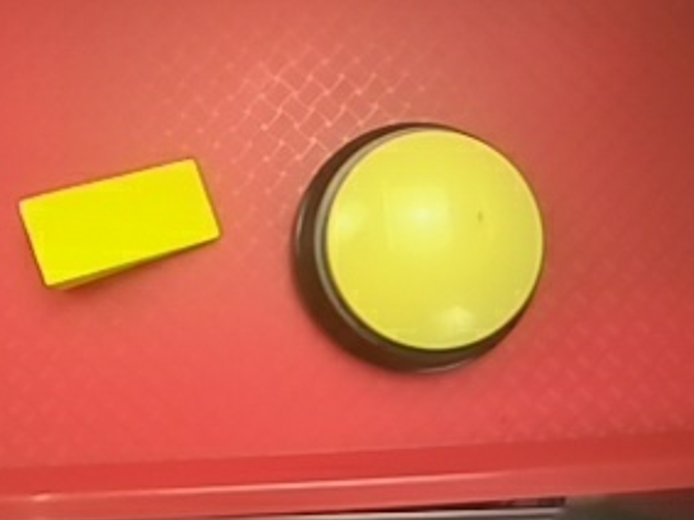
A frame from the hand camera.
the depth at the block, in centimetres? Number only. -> 27.4
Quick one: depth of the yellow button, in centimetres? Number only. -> 25.7
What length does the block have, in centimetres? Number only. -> 6.2
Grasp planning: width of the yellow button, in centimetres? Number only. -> 7.3
